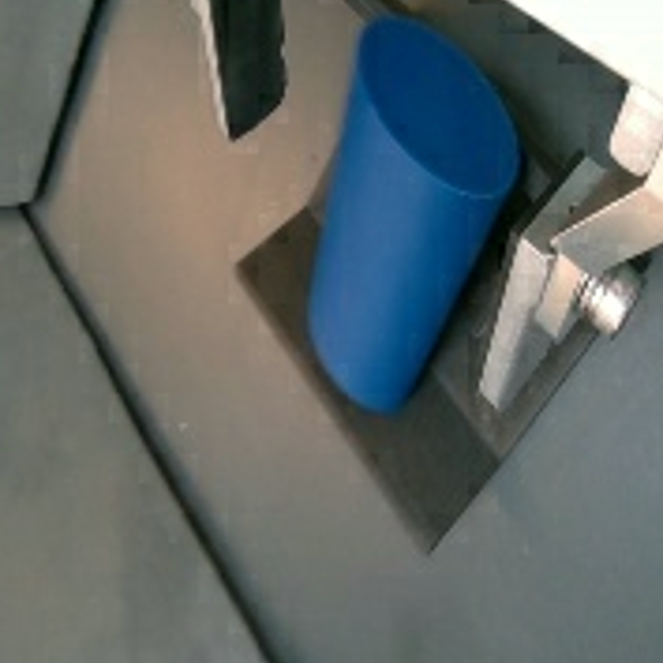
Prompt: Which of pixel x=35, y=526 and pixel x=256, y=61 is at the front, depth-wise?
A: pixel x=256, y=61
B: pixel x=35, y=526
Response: A

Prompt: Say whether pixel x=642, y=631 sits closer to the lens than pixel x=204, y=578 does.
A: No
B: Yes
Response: B

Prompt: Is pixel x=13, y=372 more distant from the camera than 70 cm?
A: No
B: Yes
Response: A

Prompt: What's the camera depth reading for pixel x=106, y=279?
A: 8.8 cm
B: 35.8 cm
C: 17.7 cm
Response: B

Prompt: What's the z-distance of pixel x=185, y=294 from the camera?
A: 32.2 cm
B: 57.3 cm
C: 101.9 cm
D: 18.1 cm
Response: A

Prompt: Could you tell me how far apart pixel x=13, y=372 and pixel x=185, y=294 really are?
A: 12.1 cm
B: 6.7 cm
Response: A

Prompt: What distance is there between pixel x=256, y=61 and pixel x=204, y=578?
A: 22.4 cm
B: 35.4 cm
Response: A

